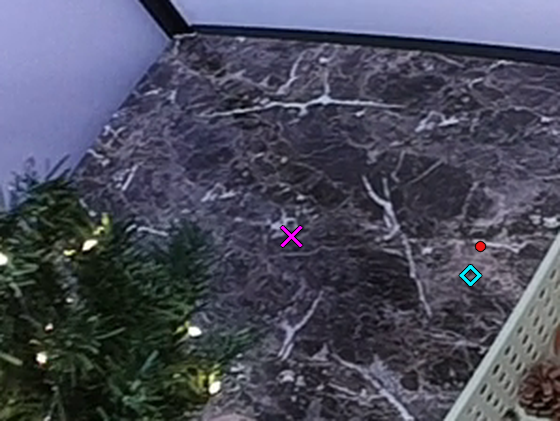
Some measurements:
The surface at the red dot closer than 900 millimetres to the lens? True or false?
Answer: true
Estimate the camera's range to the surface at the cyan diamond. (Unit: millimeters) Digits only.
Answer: 505
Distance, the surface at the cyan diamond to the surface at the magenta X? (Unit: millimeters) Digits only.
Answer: 188
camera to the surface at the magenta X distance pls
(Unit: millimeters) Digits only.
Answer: 624
